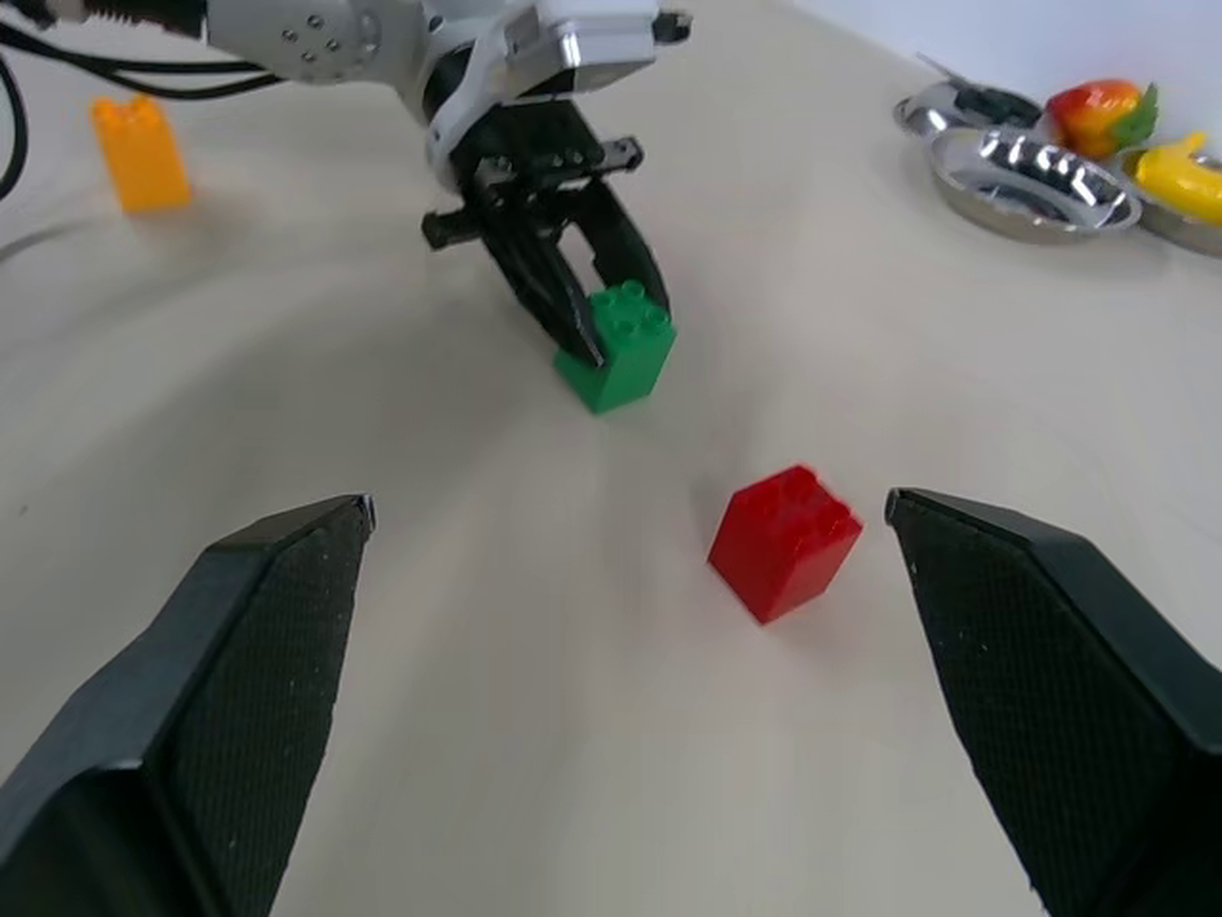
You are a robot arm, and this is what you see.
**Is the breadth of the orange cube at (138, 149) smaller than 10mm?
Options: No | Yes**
No

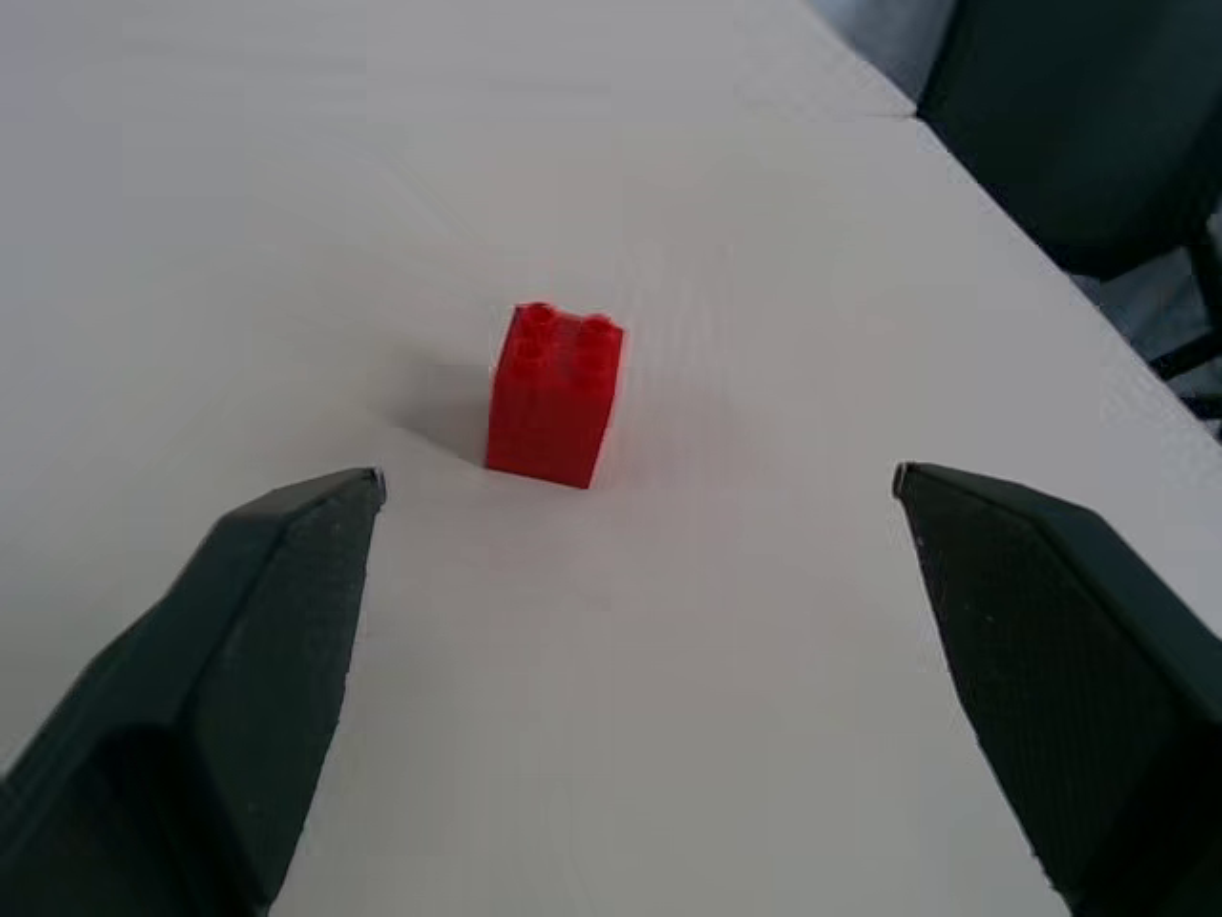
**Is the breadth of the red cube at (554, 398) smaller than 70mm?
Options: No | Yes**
Yes

